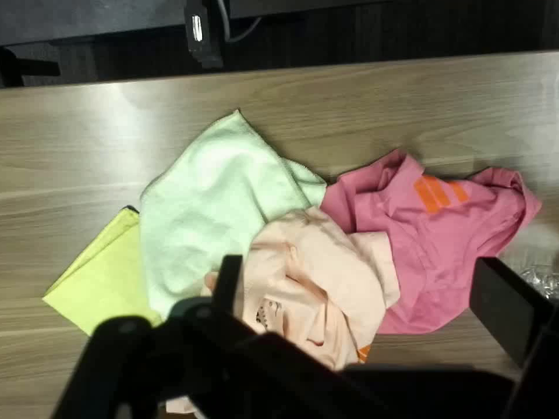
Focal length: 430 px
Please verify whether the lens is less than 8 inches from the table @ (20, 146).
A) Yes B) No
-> B
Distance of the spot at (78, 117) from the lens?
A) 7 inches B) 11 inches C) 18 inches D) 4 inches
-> C
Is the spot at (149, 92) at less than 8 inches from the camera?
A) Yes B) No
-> B
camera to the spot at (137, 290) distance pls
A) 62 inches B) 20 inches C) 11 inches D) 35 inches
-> B
